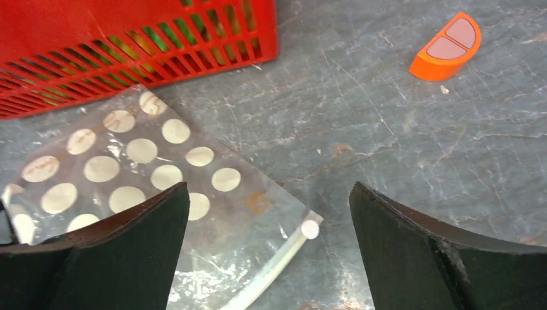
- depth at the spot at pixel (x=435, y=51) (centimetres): 26.7
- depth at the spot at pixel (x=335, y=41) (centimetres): 32.4
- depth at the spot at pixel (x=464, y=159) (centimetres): 26.6
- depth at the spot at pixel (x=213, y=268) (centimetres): 25.4
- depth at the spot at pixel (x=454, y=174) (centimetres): 26.4
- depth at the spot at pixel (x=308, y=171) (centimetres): 29.0
